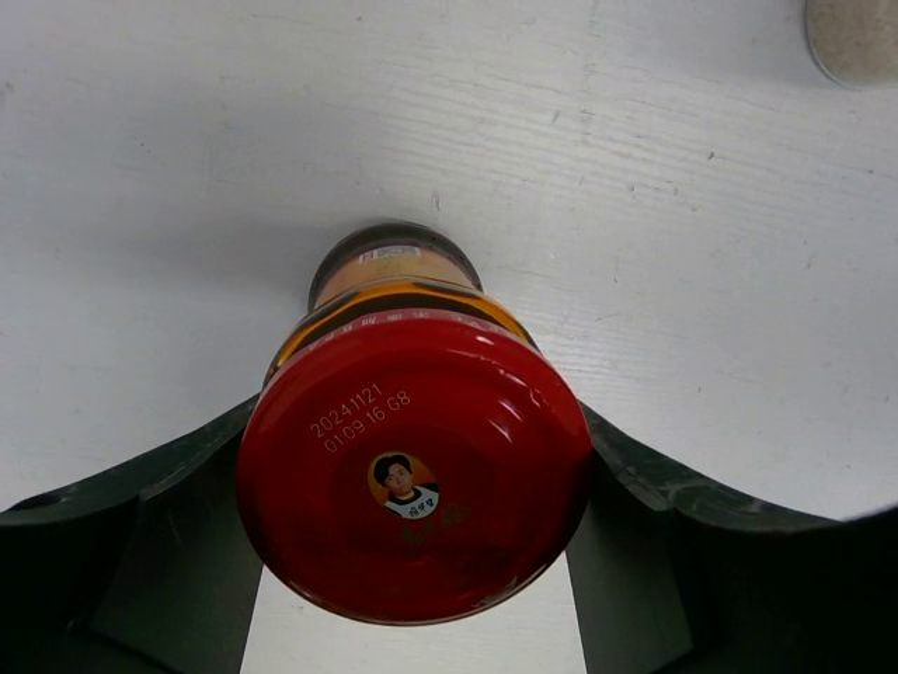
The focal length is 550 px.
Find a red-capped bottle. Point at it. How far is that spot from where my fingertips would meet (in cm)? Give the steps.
Where the fingertips would meet: pixel (418, 404), depth ~ 14.9 cm
Red-capped bottle: pixel (416, 452), depth ~ 9.6 cm
Ahead = object depth - fingertip depth = 9.6 - 14.9 = -5.3 cm
Right of the fingertips ~ 0.1 cm
Down from the fingertips ~ 0.3 cm
Total distance = sqrt(ahead**2 + right**2 + down**2) = sqrt((-5.3)**2 + 0.1**2 + 0.3**2) = 5.3 cm
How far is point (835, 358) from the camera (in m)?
0.257
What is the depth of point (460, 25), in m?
0.196
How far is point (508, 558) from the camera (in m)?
0.106
